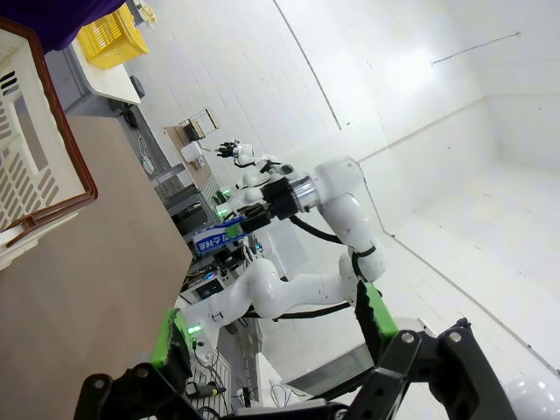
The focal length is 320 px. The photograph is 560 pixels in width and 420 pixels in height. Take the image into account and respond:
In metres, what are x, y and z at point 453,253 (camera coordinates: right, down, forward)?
(2.193, 0.470, 3.632)

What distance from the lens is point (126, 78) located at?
4.361 feet

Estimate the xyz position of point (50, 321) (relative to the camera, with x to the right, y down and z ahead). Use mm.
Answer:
(-347, 157, 365)

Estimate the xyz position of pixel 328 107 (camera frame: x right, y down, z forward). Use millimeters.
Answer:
(658, -1550, 4282)

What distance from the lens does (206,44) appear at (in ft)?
12.536

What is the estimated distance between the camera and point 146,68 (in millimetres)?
3832

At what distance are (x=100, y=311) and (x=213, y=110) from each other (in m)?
4.053

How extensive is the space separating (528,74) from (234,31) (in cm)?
412.3

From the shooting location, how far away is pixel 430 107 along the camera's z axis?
439.4cm

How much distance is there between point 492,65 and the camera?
3.704 meters

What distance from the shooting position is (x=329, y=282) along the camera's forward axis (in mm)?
1004

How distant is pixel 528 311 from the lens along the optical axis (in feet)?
7.303

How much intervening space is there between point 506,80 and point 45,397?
213.89 inches

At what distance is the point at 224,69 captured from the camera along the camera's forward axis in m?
3.979

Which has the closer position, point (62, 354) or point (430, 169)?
point (62, 354)

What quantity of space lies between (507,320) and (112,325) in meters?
3.128

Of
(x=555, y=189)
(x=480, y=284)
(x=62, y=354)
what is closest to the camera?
(x=62, y=354)

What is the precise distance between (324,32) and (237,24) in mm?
1213

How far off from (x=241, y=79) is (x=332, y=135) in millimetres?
1525

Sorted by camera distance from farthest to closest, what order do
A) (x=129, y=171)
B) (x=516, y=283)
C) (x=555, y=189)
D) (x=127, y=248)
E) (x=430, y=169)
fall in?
(x=430, y=169)
(x=555, y=189)
(x=516, y=283)
(x=129, y=171)
(x=127, y=248)

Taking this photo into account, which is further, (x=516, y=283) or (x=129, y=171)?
(x=516, y=283)

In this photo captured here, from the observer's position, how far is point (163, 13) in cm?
357.6

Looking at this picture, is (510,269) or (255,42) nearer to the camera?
(510,269)
